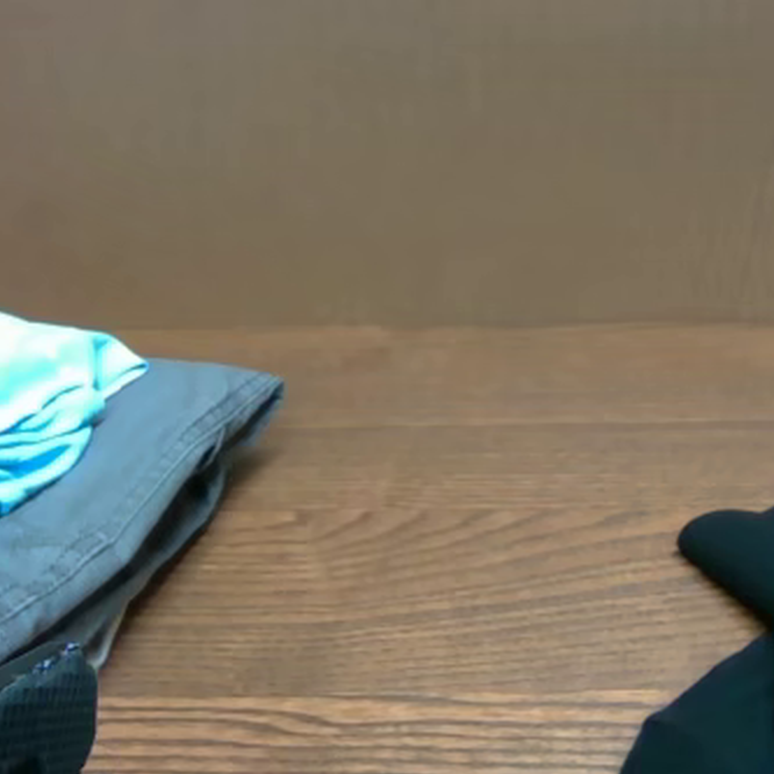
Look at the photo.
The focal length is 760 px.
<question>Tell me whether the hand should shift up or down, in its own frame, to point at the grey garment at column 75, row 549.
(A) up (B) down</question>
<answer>(B) down</answer>
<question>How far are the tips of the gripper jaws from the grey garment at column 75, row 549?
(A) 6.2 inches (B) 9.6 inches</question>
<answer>(B) 9.6 inches</answer>
